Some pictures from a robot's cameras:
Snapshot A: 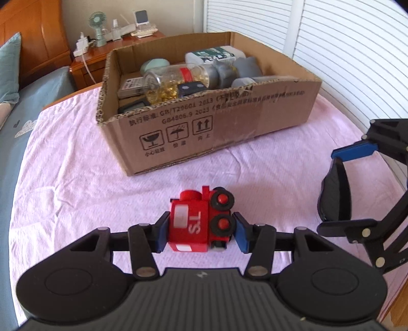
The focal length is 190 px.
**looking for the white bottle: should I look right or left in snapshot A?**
left

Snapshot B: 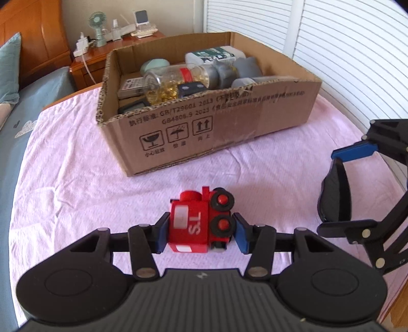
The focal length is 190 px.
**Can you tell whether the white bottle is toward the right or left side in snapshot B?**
left

